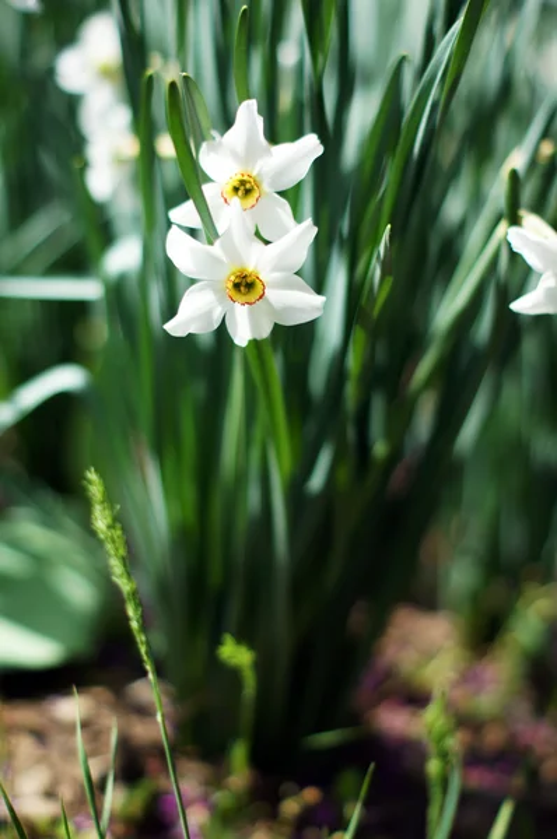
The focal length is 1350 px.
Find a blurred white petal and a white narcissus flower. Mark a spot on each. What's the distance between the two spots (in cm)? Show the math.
Blurred white petal: pixel (290, 162), depth ≈ 50.7 cm
White narcissus flower: pixel (242, 281), depth ≈ 50.2 cm
Gap across the image ≈ 4.9 cm
Depth gap = 50.7 − 50.2 = 0.5 cm
Straight-line distance = √(gap across the image² + depth gap²) = √(4.9² + 0.5²) = 4.9 cm
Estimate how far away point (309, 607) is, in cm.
67.0
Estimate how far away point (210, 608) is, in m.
0.676
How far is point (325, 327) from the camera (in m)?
0.626
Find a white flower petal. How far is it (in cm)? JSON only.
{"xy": [248, 137], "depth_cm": 50.3}
